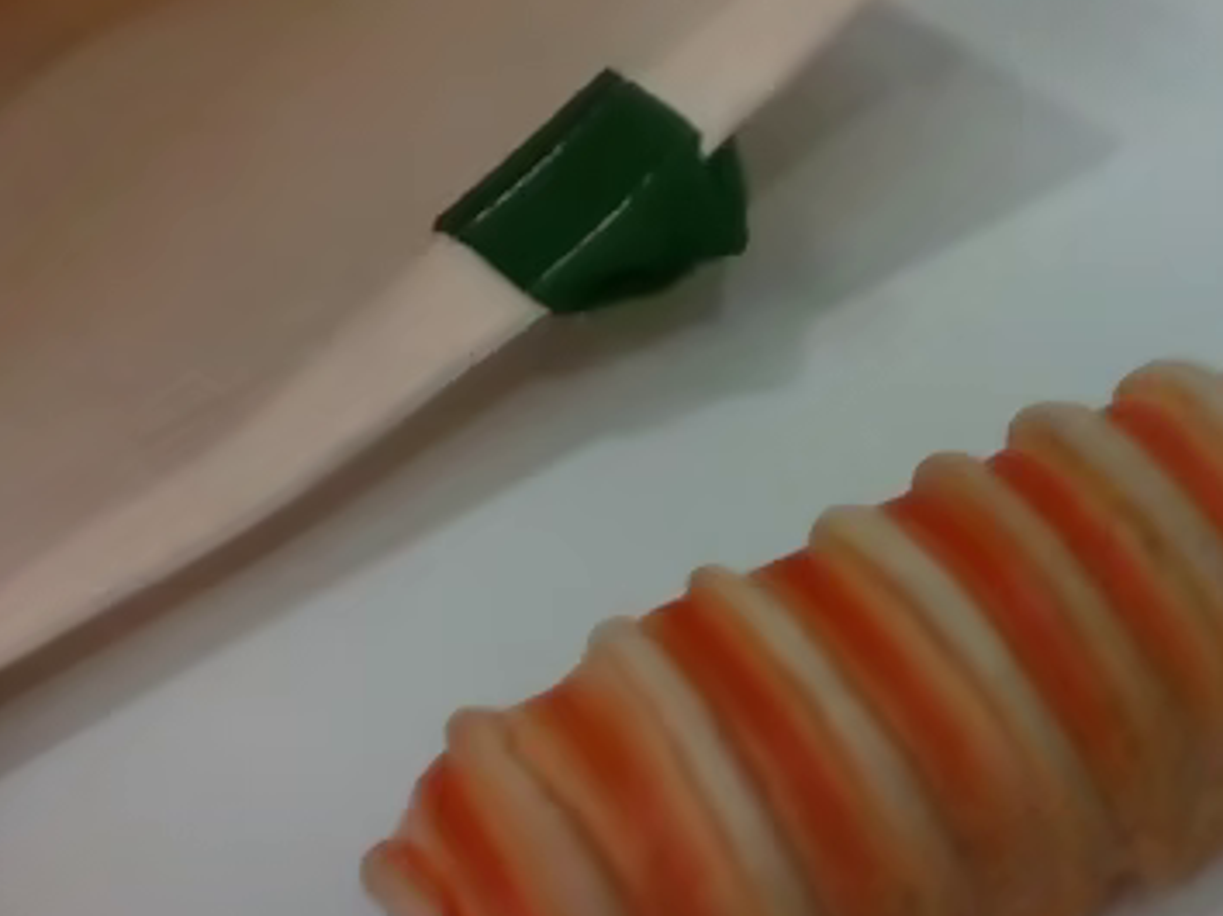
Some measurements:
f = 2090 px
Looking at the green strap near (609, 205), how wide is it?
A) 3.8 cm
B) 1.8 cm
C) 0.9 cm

A)

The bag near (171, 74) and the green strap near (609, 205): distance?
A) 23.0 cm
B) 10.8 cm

B)

